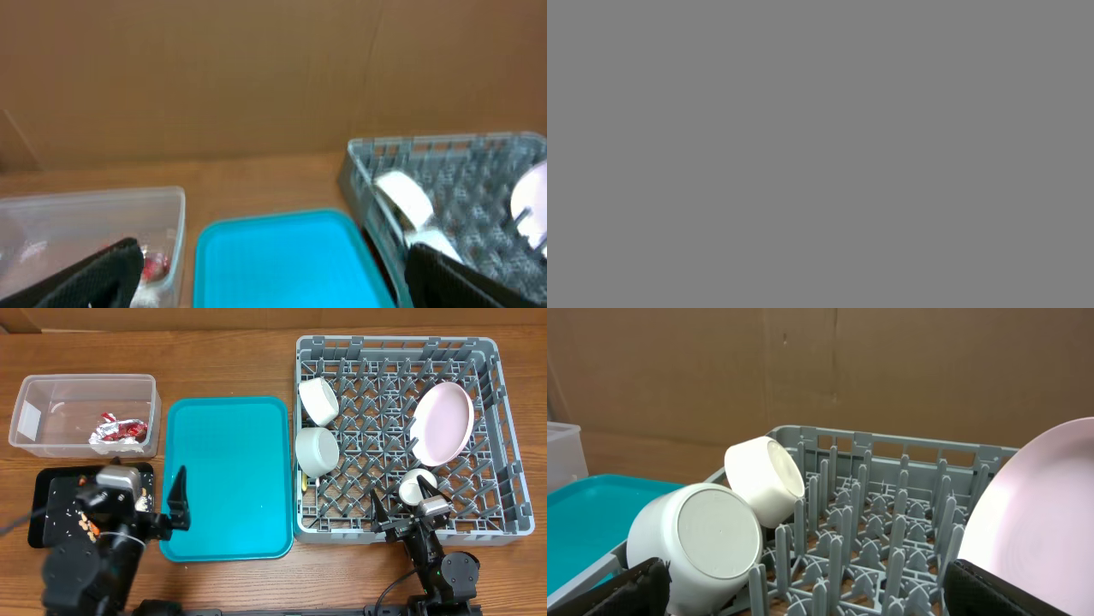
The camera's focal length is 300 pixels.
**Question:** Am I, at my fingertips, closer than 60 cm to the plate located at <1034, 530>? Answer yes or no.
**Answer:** yes

